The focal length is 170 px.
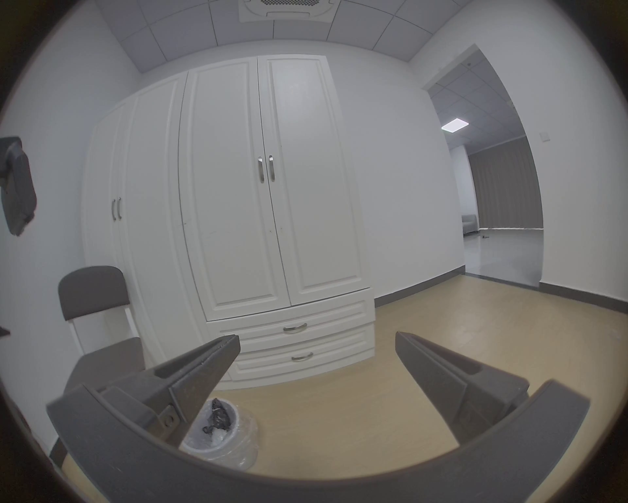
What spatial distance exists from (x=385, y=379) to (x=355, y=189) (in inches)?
36.45

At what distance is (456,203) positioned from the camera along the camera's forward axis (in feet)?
5.163

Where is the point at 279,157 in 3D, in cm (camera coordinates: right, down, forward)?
(-14.6, -40.5, 66.2)

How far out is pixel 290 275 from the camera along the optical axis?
722 millimetres

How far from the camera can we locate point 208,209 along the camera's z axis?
625 mm

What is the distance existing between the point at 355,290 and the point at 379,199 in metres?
0.920

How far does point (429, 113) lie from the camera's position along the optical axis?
141.3cm

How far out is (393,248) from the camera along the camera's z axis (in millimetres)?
1422

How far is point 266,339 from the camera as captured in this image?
70.8 cm

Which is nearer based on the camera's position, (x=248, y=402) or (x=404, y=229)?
(x=248, y=402)

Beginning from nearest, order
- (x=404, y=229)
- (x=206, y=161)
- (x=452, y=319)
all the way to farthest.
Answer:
1. (x=206, y=161)
2. (x=452, y=319)
3. (x=404, y=229)

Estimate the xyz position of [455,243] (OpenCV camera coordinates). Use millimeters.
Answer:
(1628, -97, 1608)

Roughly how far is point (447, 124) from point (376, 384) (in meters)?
4.583

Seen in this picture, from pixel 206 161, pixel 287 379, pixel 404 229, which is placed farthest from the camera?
pixel 404 229

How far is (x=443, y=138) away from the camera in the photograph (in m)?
1.458

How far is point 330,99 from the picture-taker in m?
0.669

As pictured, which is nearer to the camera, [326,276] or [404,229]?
[326,276]

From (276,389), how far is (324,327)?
44.1cm

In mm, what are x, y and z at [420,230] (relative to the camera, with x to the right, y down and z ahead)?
(1029, -210, 1469)

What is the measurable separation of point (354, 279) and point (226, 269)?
572 mm

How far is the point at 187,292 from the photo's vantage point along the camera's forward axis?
2.077ft

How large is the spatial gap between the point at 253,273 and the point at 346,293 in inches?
16.87

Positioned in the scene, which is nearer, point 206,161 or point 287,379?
point 206,161
